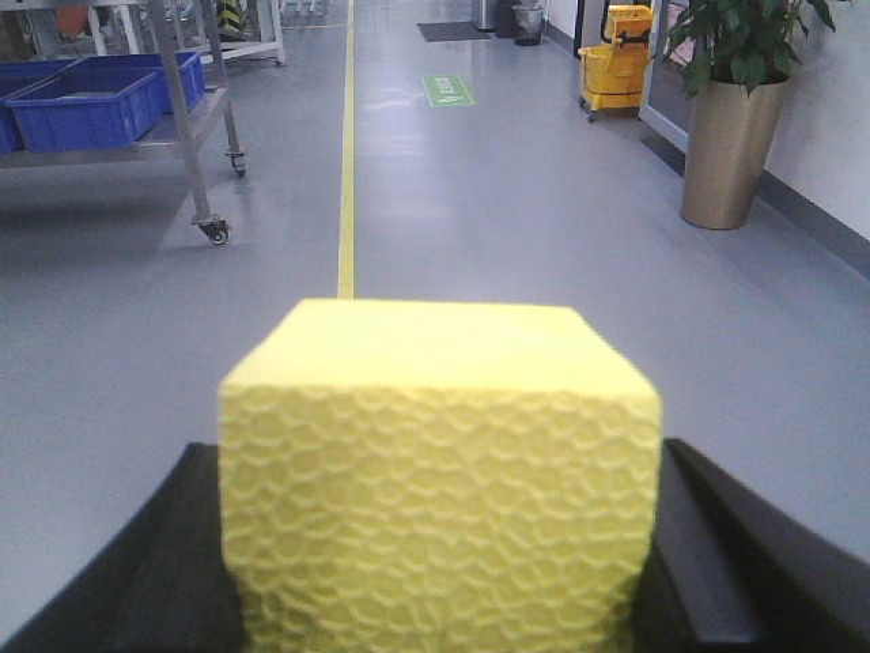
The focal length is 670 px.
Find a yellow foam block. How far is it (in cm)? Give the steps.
Location: (435, 464)
Edges: (219, 476), (658, 476)
Size in the image = 658 - 219 = 439 px
True size ≈ 5.5 cm
Depth = focal length × true size / size in the image = 670 × 5.5 / 439 = 8.4 cm
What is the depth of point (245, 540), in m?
0.087
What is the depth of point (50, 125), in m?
2.185
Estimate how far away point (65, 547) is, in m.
1.326
